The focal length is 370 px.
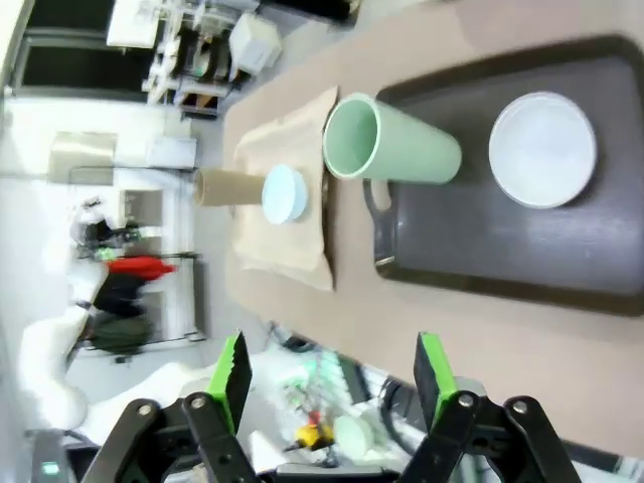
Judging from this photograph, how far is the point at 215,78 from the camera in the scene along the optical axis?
272.3cm

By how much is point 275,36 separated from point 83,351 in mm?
3859

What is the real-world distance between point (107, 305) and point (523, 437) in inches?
169.99

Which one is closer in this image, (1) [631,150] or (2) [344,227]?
(1) [631,150]

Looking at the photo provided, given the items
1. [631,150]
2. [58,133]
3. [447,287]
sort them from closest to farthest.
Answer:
[631,150]
[447,287]
[58,133]

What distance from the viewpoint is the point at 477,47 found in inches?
15.74

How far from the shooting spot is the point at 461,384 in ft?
0.387

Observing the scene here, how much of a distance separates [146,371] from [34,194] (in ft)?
8.167

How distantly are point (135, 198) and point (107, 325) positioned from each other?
4.874ft

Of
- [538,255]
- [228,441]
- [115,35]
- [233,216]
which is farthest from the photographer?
[115,35]

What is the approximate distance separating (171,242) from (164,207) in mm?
421

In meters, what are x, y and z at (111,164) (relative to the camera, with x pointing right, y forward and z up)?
(-2.422, 3.535, 0.946)

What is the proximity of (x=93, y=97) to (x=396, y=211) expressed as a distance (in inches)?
162.58

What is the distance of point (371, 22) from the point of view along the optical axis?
1.689m

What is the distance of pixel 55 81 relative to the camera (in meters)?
2.890

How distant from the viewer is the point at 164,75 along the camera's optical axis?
2.448 m

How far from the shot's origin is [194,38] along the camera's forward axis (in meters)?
2.542

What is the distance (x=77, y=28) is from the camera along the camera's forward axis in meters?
2.848

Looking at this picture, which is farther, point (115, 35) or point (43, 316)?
point (43, 316)

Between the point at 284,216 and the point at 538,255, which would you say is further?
the point at 284,216

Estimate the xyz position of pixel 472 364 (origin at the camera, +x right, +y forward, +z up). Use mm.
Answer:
(189, 434, -151)

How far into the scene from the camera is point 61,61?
9.423 feet

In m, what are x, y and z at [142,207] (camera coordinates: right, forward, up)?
(-2.142, 3.855, 0.476)
